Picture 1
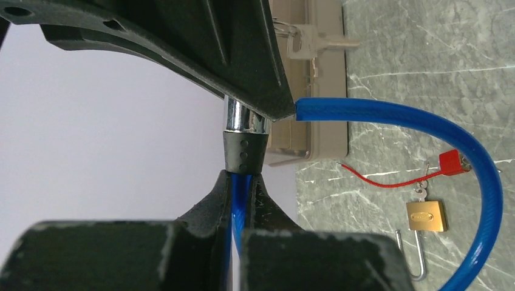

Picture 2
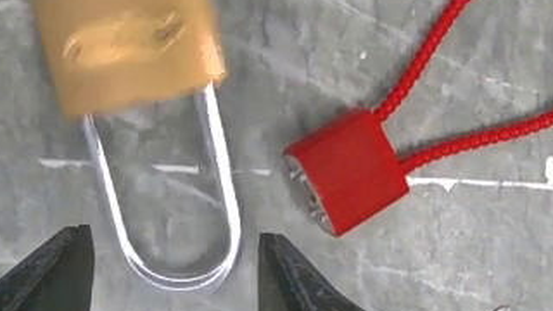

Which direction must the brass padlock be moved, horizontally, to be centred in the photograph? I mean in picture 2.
right
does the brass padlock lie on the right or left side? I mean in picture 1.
right
